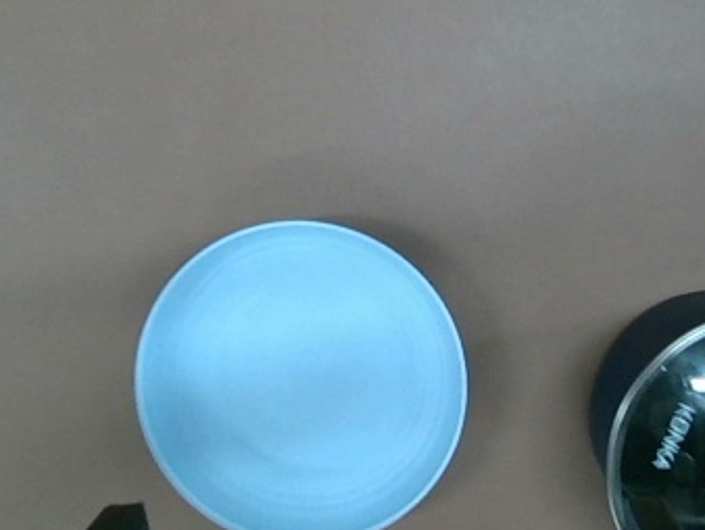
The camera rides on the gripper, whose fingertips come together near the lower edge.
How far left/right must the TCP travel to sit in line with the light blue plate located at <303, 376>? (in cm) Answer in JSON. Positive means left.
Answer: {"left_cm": 7.1}
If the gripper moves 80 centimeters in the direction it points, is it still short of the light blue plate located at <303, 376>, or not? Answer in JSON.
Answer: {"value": false}
